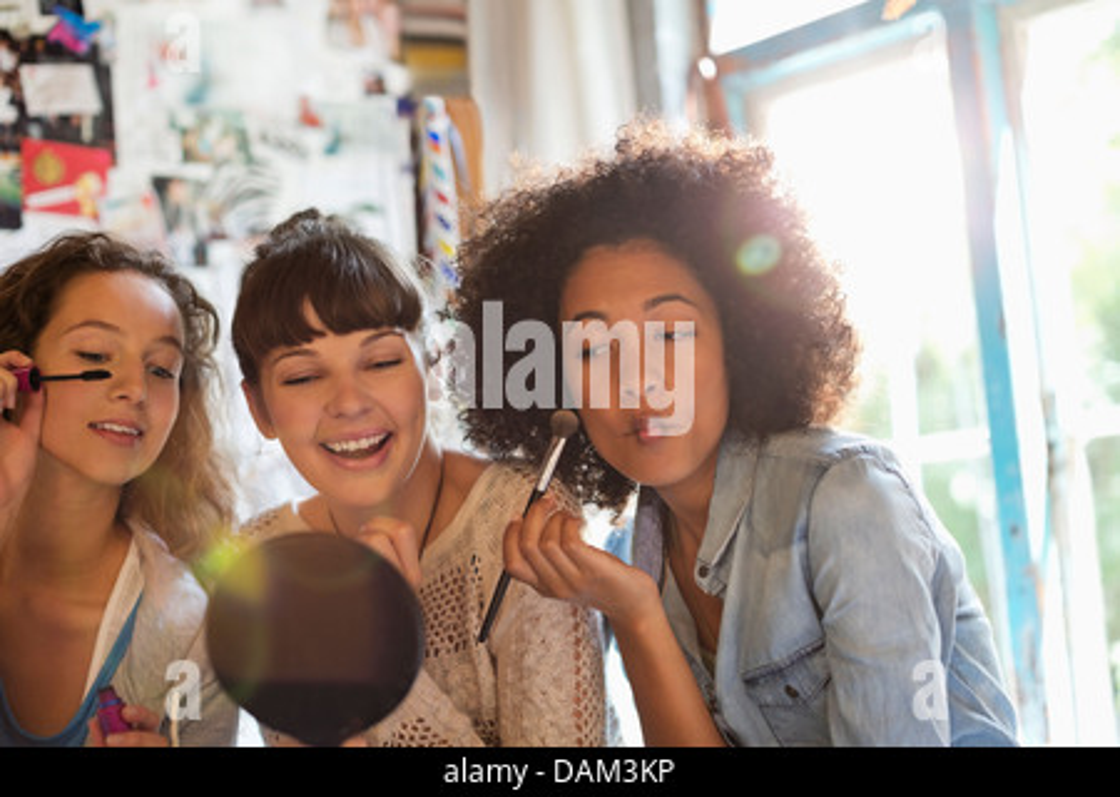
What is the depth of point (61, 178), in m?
1.080
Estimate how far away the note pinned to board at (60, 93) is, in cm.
108.7
